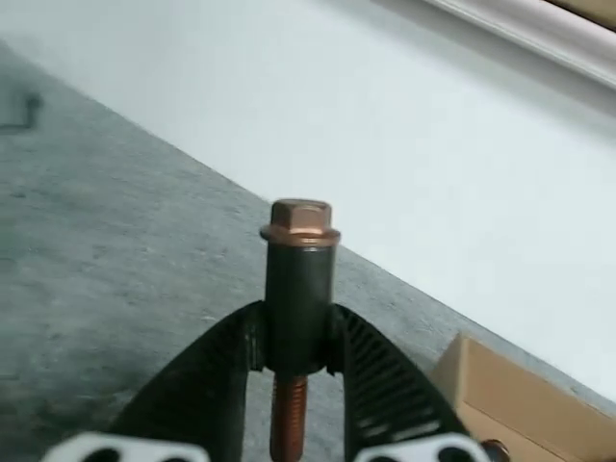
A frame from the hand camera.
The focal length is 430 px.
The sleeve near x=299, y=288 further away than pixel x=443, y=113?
no
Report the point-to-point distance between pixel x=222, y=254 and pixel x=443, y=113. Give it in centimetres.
~22.9 centimetres
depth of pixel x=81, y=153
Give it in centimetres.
Estimated at 38.4 centimetres.
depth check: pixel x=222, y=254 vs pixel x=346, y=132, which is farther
Pixel x=346, y=132, by depth.
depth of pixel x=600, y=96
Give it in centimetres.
The depth is 34.7 centimetres.
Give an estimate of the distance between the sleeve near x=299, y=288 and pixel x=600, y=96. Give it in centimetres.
Just about 35.1 centimetres.
